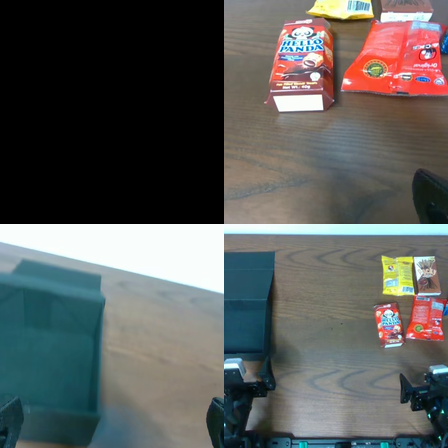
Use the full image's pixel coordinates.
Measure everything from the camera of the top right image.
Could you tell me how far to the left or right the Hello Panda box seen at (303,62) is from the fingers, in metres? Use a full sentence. The arm's lateral step to align the jaws with the Hello Panda box seen at (303,62) is 0.010 m left.
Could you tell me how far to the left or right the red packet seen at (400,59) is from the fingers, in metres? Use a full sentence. The arm's lateral step to align the jaws with the red packet seen at (400,59) is 0.103 m right.
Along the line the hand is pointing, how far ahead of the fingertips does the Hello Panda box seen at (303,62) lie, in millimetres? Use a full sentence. In the gripper's forward direction, the gap from the tips to the Hello Panda box seen at (303,62) measures 162 mm.
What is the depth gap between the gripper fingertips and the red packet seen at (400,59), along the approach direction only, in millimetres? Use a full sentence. Along the tool axis, the red packet seen at (400,59) sits beyond the tool tip by 167 mm.
